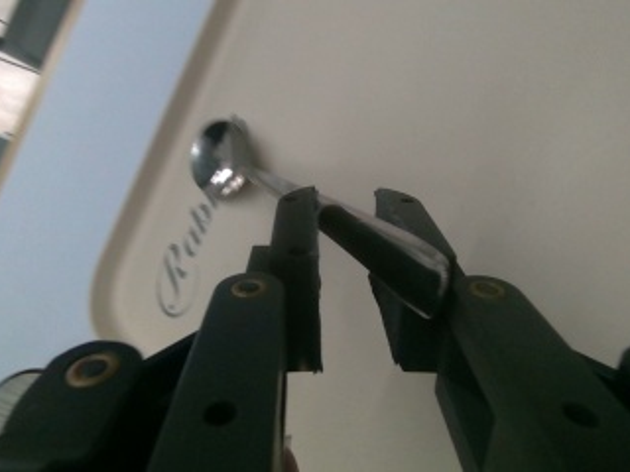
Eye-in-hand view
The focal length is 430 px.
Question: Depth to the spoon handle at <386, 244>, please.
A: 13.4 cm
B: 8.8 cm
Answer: B: 8.8 cm

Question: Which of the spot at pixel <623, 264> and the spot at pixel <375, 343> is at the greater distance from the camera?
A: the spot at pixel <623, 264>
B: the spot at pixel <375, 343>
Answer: B: the spot at pixel <375, 343>

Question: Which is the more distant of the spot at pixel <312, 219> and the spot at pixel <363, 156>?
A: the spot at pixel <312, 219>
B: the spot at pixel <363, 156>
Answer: B: the spot at pixel <363, 156>

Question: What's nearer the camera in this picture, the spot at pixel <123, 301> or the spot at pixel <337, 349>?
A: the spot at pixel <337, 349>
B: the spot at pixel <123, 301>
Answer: A: the spot at pixel <337, 349>

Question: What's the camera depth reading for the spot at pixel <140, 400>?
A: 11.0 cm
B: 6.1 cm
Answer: B: 6.1 cm

